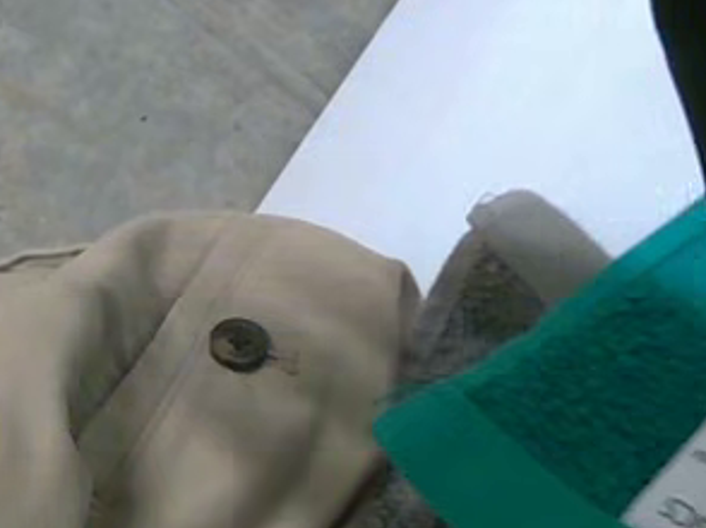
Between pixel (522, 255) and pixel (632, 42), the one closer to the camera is pixel (522, 255).
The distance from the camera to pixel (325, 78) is 591 millimeters.
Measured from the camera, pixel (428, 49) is 493 millimeters away.
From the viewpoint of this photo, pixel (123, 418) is 202 millimeters away.
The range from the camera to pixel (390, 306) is 260 millimeters.
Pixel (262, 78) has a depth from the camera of 574 millimeters.
